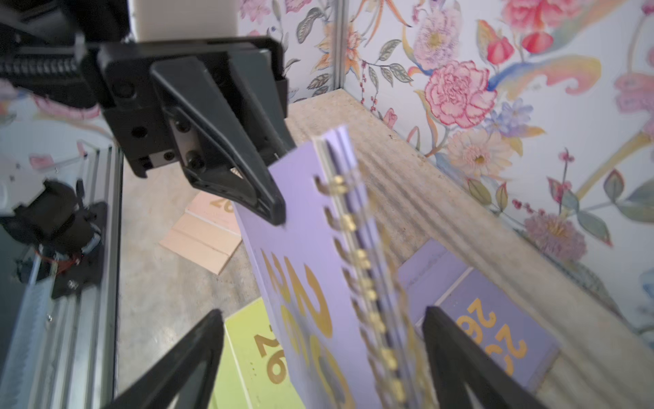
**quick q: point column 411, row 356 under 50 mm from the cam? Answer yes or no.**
no

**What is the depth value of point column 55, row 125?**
approximately 564 mm

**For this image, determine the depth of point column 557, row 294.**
approximately 396 mm

